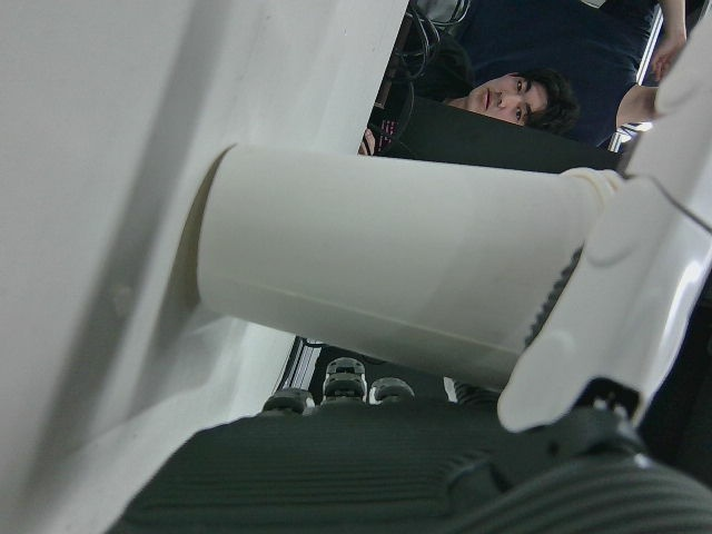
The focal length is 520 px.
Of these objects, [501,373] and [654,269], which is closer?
[654,269]

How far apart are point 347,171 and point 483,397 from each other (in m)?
0.079

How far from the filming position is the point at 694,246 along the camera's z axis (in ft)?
0.277

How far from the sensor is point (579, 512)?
74 millimetres

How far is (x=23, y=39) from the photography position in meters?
0.077

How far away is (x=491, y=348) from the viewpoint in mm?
147

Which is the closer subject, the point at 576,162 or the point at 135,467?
the point at 135,467

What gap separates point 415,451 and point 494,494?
16 mm

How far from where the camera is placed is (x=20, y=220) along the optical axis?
91mm

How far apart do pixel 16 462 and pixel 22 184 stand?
70 millimetres

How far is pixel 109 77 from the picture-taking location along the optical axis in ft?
0.331

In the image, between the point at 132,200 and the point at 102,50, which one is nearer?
the point at 102,50

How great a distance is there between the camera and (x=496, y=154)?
67.4 centimetres

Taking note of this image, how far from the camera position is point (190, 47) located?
0.126 metres

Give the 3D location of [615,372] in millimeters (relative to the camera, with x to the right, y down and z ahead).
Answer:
(42, 17, 85)

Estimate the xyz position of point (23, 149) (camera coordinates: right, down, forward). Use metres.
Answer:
(-0.056, -0.020, 0.086)

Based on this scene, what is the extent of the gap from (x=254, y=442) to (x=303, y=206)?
3.07 inches

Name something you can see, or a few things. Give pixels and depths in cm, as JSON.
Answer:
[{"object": "cup", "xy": [378, 255], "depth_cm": 14.9}]
